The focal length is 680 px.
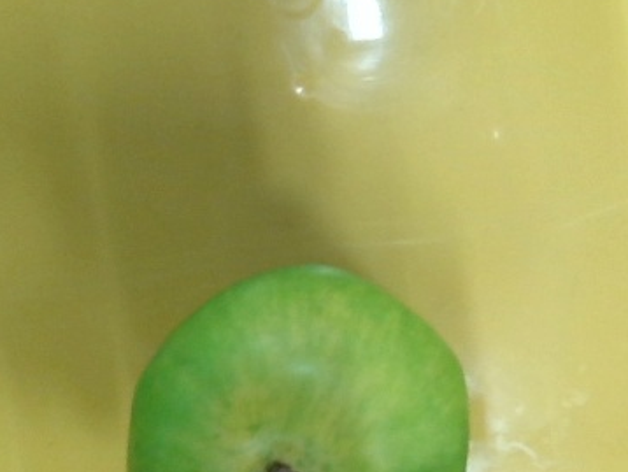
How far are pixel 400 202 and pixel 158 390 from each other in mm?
94

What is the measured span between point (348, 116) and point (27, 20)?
0.096 m

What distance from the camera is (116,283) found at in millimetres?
195

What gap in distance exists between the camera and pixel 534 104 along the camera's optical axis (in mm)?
202

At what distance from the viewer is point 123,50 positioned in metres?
0.201

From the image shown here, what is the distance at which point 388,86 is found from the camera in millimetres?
201

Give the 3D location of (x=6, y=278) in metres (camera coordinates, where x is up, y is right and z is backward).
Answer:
(-0.012, -0.085, -0.194)

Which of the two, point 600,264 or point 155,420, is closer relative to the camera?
point 155,420

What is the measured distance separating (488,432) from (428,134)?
89mm

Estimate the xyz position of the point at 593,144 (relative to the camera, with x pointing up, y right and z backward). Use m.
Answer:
(0.028, 0.085, -0.201)

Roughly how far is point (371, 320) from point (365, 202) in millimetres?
72

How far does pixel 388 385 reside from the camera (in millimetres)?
124

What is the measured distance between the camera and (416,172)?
199mm

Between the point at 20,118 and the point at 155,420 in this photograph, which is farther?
the point at 20,118

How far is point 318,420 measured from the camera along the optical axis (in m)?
0.121

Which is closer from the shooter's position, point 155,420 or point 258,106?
point 155,420

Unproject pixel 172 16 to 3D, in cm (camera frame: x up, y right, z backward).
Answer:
(6.4, -4.1, -20.3)

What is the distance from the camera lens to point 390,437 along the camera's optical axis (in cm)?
12.1

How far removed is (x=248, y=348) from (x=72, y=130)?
0.344 ft

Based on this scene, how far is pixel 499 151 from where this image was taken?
0.656 ft

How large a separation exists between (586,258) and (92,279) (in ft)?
0.471
